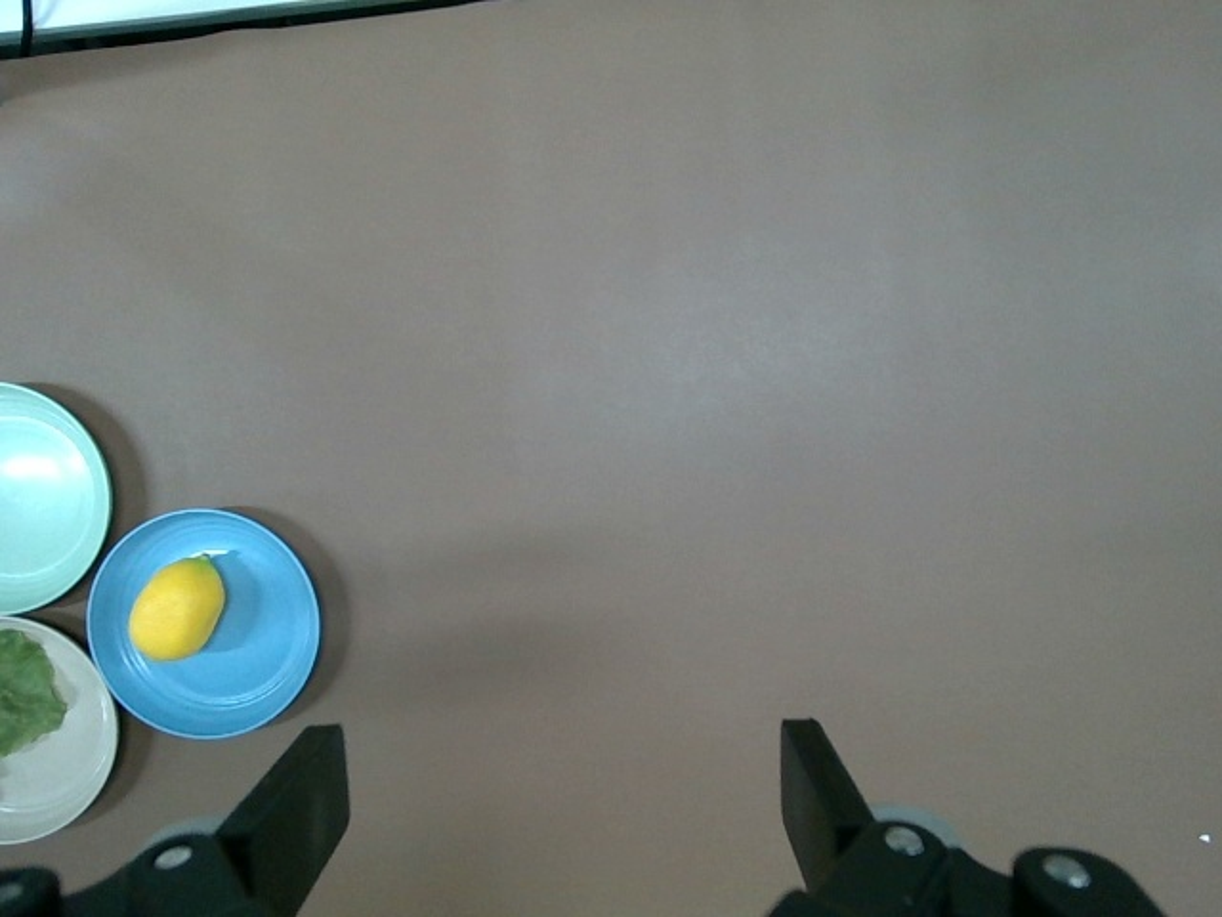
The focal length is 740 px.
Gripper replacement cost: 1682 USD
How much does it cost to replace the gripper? 1682 USD
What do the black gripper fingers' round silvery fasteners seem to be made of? They seem to be made of metal.
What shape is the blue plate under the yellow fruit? It is round.
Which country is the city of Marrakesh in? Marrakesh is in Morocco.
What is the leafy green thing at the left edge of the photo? A piece of lettuce
How wide does the blue plate at (268, 640) measure? Report lengths in meters. A rough figure will do. 0.20 m
